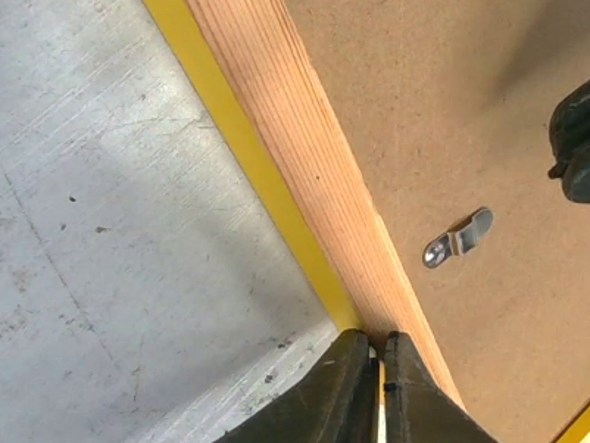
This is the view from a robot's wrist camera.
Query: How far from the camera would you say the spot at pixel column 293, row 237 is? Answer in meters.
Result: Seen from the camera, the spot at pixel column 293, row 237 lies at a depth of 0.140m.
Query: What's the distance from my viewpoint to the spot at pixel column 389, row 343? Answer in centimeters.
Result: Along the camera's viewing axis, the spot at pixel column 389, row 343 is 13.8cm out.
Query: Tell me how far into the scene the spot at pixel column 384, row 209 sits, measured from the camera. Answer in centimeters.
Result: The distance from the camera to the spot at pixel column 384, row 209 is 14.3cm.
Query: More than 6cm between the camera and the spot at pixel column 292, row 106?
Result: Yes
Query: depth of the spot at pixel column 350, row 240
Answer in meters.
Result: The camera sees the spot at pixel column 350, row 240 at a depth of 0.129m.
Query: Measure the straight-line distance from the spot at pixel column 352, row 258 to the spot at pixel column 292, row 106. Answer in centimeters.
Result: A string stretched from the spot at pixel column 352, row 258 to the spot at pixel column 292, row 106 would measure 3.5cm.
